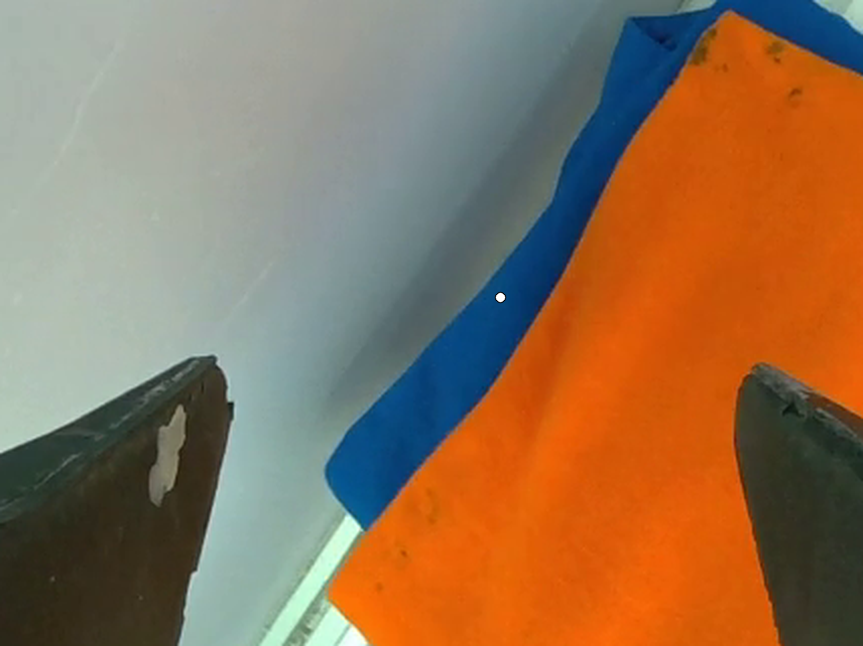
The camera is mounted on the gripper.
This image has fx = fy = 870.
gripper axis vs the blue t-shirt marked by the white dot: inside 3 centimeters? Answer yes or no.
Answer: No.
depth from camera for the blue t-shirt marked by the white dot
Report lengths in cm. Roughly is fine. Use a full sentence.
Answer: The blue t-shirt marked by the white dot appears at a camera distance of 27 centimeters.
